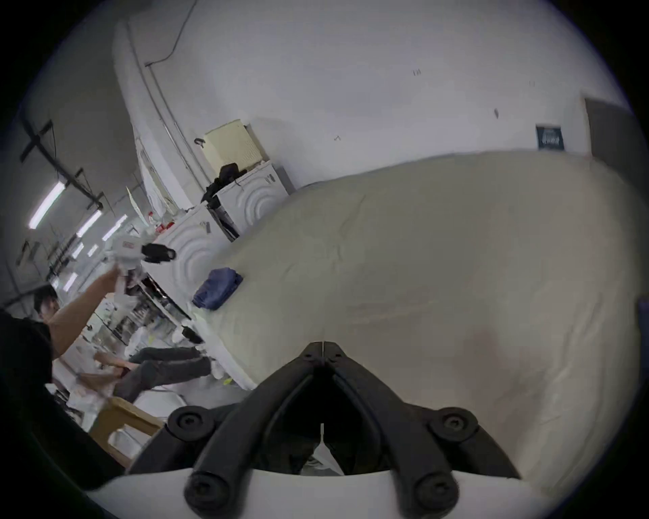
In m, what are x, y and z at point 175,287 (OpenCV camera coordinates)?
(-0.897, 0.167, 0.920)

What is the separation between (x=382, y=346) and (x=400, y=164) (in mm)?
1033

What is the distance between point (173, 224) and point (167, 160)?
1234mm

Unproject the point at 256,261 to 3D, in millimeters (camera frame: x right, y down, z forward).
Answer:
(-261, 4, 704)

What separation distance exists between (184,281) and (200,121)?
6.045 ft

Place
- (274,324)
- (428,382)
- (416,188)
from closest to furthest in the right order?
1. (428,382)
2. (274,324)
3. (416,188)

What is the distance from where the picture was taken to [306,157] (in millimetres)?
1347

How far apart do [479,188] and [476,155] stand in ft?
1.518

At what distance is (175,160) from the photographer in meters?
1.465

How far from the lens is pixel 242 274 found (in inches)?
26.13

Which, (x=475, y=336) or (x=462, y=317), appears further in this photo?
(x=462, y=317)

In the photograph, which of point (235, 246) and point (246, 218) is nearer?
point (235, 246)

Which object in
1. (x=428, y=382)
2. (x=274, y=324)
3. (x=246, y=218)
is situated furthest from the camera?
(x=246, y=218)

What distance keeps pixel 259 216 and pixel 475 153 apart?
1.450m

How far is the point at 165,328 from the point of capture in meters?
1.884

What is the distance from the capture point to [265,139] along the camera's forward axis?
1.404m

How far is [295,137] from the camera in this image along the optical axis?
1.264 meters

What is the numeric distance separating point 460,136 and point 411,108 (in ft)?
0.978

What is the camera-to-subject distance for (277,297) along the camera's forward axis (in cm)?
46.4

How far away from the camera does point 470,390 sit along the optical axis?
14.9 cm

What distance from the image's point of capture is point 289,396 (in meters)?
0.061

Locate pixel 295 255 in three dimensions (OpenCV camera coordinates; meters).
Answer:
(-0.091, -0.014, 0.592)

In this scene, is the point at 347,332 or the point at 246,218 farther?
the point at 246,218
